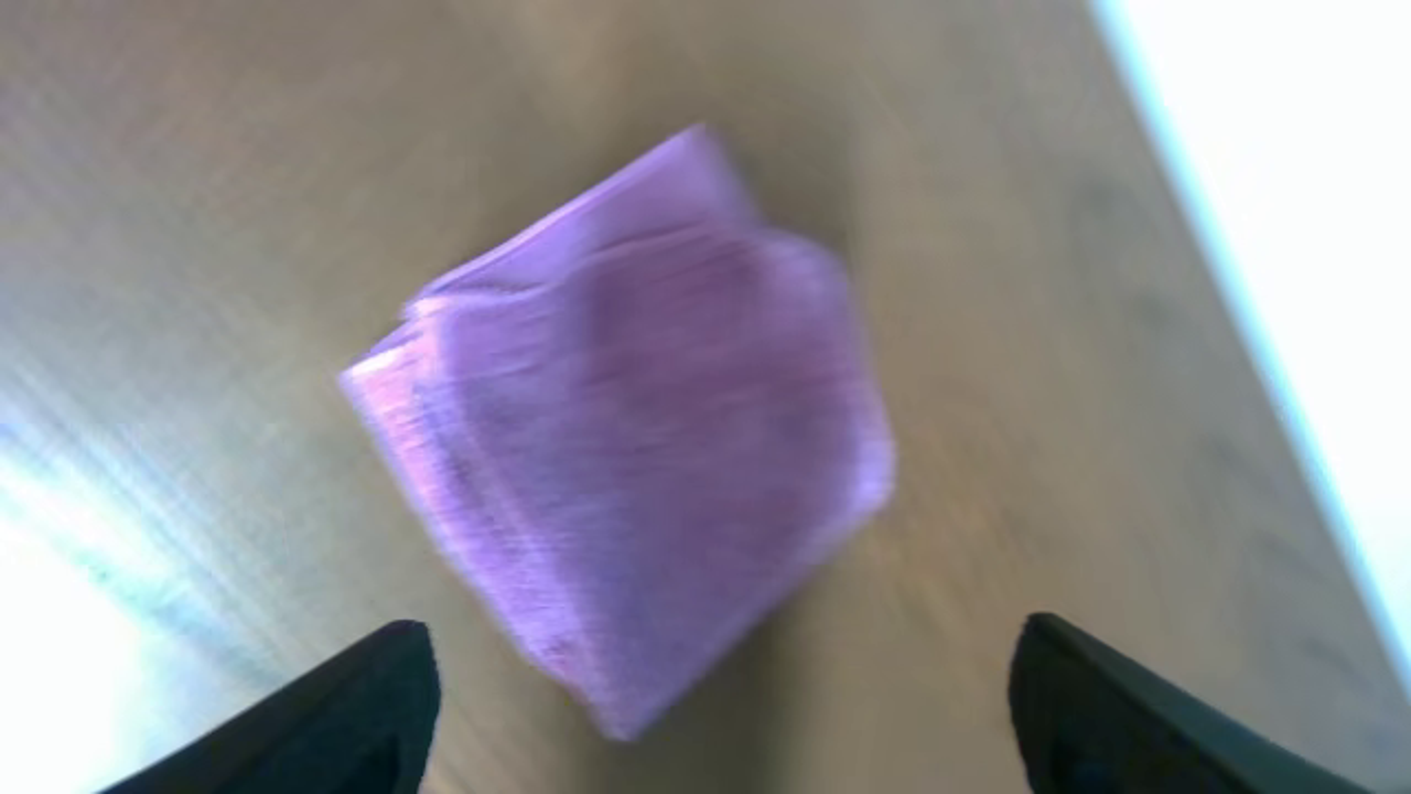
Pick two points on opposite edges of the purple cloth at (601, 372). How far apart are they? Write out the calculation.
True size ≈ 15.7 cm
Endpoints: (490, 253), (797, 582)
Size in pixels = √((797 - 490)² + (582 - 253)²) = 450 px
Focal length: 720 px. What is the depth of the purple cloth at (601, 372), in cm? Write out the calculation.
Depth = focal length × true size / size in pixels = 720 × 15.7 / 450 = 25.1 cm
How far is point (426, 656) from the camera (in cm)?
9.6
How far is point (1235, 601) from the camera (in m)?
0.482
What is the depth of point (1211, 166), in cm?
47.0
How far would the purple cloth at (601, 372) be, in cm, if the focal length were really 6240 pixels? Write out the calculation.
Depth = focal length × true size / size in pixels = 6240 × 15.7 / 450 = 217.7 cm
